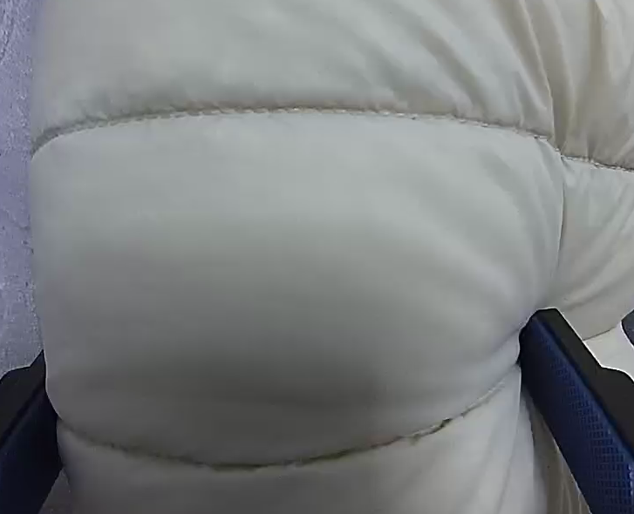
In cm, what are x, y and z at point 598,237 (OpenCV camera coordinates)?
(6.6, -0.2, 11.4)

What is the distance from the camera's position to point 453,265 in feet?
0.28

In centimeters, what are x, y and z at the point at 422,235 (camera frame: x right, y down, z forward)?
(1.6, -0.3, 8.3)

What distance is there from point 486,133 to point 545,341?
0.153ft

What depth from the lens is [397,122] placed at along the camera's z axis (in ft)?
0.27

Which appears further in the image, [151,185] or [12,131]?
[12,131]

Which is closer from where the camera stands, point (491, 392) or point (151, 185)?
point (151, 185)

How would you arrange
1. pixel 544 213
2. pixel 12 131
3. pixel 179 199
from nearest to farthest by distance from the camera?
1. pixel 179 199
2. pixel 544 213
3. pixel 12 131

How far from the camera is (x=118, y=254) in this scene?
0.254ft

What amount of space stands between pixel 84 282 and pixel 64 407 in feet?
0.09

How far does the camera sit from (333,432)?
0.09 m

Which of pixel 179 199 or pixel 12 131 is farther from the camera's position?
pixel 12 131

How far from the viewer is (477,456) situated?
97mm

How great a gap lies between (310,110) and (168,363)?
45 mm

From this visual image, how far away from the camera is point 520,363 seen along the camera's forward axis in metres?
0.11

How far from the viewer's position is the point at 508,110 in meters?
0.09

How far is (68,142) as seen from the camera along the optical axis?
0.08 meters

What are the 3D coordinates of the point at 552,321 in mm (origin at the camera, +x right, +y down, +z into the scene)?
(51, 16, 110)

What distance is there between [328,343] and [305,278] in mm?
11

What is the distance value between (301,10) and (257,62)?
11 millimetres

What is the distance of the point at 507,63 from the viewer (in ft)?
0.29

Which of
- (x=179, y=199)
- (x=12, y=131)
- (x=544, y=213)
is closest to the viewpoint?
(x=179, y=199)

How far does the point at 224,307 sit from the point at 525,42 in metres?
0.07
